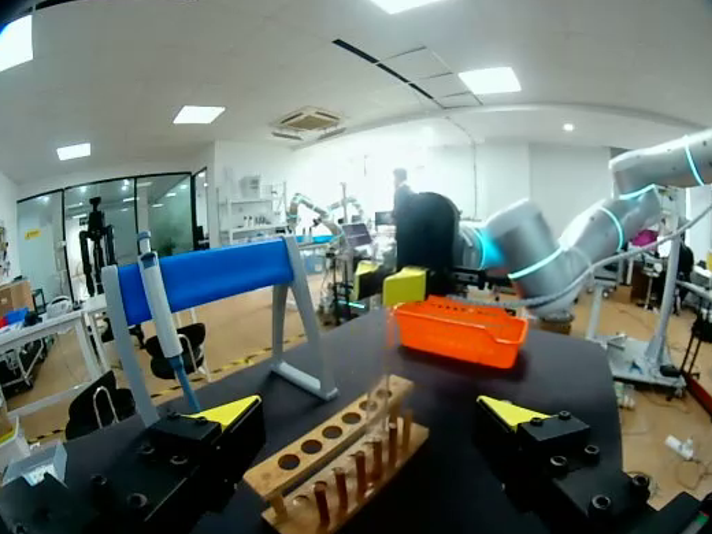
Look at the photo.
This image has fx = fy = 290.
the point at <255, 104> or the point at <204, 102> in front: point at <204, 102>
the point at <540, 369> observed depth (m): 0.49
estimated depth of the point at <173, 192> (m): 4.90
camera depth of the point at <203, 144> (m): 4.33
camera depth of the point at <177, 204> (m): 5.01
